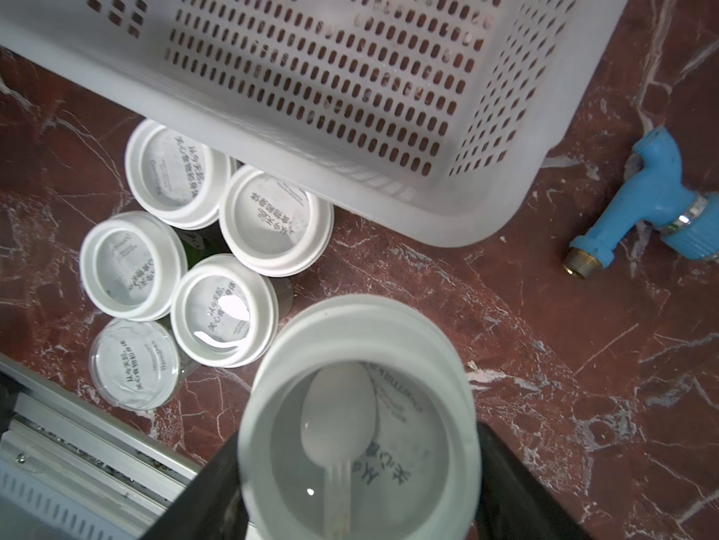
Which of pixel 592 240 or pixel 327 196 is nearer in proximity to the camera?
pixel 327 196

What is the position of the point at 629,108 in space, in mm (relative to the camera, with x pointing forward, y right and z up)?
(222, 204, 113)

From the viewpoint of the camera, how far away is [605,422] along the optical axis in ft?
0.80

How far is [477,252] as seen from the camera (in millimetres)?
247

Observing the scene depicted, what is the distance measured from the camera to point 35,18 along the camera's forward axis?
0.20 metres

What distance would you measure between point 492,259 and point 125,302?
27.8 cm

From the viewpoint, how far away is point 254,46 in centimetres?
25.7

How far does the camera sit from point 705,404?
0.23 m

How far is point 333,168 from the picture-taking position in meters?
0.17

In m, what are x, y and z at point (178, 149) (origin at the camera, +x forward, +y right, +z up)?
(0.207, -0.123, 0.076)

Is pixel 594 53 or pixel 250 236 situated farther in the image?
pixel 250 236

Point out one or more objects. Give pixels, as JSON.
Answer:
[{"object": "held jar", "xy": [361, 421]}]

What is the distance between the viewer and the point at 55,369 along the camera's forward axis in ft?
1.05

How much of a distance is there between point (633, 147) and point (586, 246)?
80 mm

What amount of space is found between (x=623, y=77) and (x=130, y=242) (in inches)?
14.87

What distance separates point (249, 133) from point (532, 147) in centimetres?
14.1

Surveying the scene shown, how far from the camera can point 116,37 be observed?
244 mm

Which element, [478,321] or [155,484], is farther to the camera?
[155,484]
